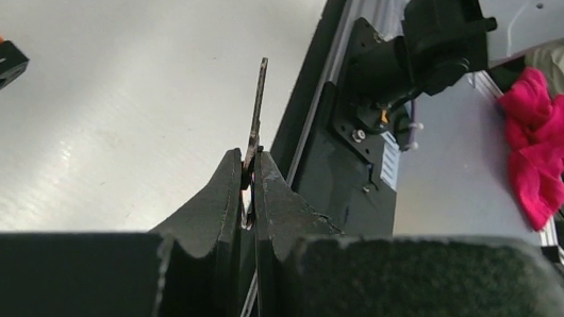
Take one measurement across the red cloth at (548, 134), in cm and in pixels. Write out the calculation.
Actual size ≈ 25.3 cm
Endpoints: (540, 73), (558, 208)
Size in the image = √((558 - 540)² + (208 - 73)²) = 136 px
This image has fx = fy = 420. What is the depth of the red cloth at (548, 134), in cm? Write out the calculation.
Distance = focal length · actual size / size in the image = 420 · 25.3 / 136 = 78.1 cm
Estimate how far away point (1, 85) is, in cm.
23.2
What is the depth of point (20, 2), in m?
0.263
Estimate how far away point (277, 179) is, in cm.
11.3
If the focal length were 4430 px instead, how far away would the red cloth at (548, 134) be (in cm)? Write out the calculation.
Distance = focal length · actual size / size in the image = 4430 · 25.3 / 136 = 824.1 cm
